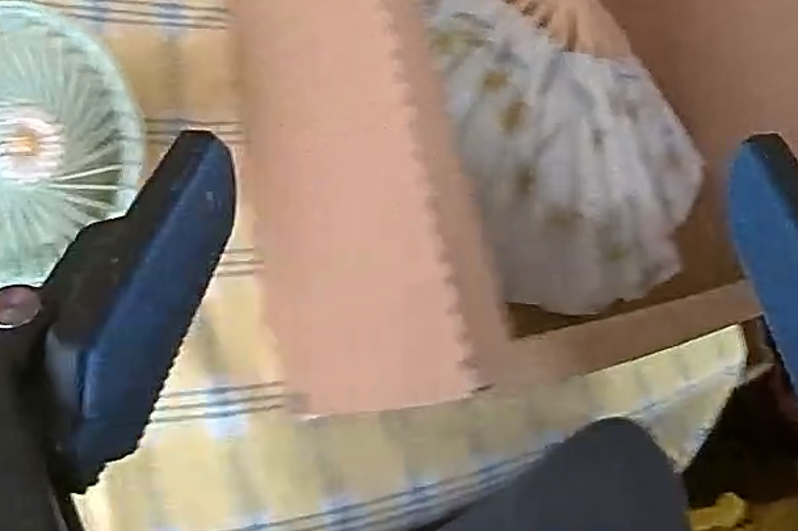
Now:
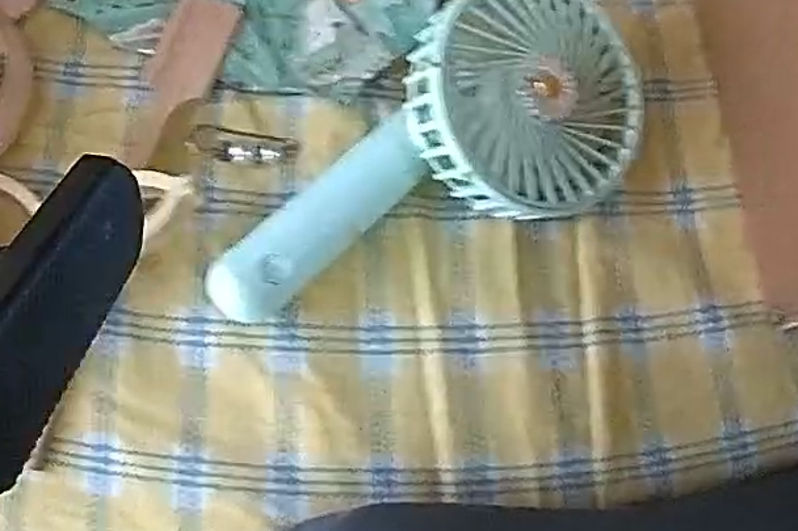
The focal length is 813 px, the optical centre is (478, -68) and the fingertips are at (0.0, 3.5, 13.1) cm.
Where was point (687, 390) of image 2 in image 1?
[197, 478]
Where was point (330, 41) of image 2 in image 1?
out of view
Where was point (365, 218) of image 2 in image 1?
out of view
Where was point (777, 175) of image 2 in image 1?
[296, 244]
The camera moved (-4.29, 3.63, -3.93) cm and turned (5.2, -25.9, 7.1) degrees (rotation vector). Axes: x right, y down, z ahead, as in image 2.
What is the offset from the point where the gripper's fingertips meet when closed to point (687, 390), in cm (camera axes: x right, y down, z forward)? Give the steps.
Match in image 1: (197, 478)
Lens distortion: too large to triangulate
Depth ≈ 23.3 cm
Right of the camera ≈ 6.9 cm
Down from the camera ≈ 15.2 cm
From the fingertips = (right, down, depth) - fingertips = (6.9, 15.2, 23.3) - (0.0, 3.5, 13.1) = (6.9, 11.7, 10.2) cm
Between the fingers? no
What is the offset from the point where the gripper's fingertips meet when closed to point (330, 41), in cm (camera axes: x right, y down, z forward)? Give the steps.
Match in image 1: out of view, so can't triangulate
Depth ≈ 29.4 cm
Right of the camera ≈ -5.5 cm
Down from the camera ≈ 4.0 cm
From the fingertips = (right, down, depth) - fingertips = (-5.5, 4.0, 29.4) - (0.0, 3.5, 13.1) = (-5.5, 0.5, 16.3) cm
Between the fingers? no
